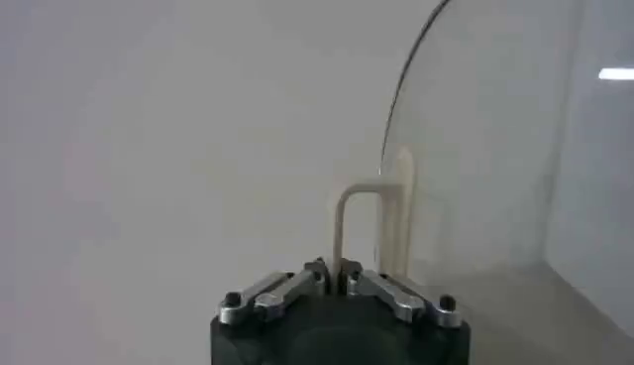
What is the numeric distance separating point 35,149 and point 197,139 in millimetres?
335

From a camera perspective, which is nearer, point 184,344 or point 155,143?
point 155,143

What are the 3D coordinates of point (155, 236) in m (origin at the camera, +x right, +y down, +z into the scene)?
(-0.317, 0.106, 0.646)

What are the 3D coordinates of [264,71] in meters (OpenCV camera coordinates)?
(-0.081, -0.180, 0.528)

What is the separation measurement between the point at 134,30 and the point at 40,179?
14.32 inches

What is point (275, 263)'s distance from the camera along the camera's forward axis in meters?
0.633

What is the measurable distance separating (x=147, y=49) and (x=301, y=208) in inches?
14.63

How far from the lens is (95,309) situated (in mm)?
719

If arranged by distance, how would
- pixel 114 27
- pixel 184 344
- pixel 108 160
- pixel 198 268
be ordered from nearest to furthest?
pixel 114 27, pixel 108 160, pixel 198 268, pixel 184 344

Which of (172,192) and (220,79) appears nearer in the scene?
(220,79)

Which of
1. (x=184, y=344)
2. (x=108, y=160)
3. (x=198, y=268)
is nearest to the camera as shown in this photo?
(x=108, y=160)

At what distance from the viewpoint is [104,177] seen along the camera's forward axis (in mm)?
617

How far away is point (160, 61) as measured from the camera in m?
0.537

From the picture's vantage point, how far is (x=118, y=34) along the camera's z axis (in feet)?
1.742

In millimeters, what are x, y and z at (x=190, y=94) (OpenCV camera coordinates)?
(-209, -149, 548)

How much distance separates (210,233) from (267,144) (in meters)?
0.215

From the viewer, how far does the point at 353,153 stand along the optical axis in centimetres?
55.2

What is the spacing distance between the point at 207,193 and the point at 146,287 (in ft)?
0.859

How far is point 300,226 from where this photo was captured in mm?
606

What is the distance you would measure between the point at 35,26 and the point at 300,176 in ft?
1.696

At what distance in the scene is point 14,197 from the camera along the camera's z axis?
66.0 cm

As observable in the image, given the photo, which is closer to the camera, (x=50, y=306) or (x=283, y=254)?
(x=283, y=254)

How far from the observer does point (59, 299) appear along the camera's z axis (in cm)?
72.4
